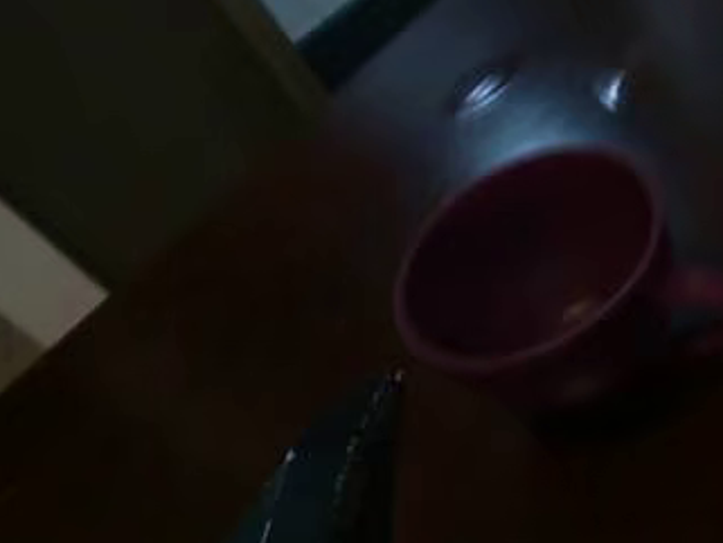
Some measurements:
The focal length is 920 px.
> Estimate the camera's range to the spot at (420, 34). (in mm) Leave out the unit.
554
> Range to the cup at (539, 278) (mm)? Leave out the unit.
326
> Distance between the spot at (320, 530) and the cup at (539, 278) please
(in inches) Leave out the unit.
10.1
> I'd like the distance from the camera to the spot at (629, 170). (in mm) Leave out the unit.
278
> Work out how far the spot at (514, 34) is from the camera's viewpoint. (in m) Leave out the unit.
0.498
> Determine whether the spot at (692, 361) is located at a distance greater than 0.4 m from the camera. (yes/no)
no
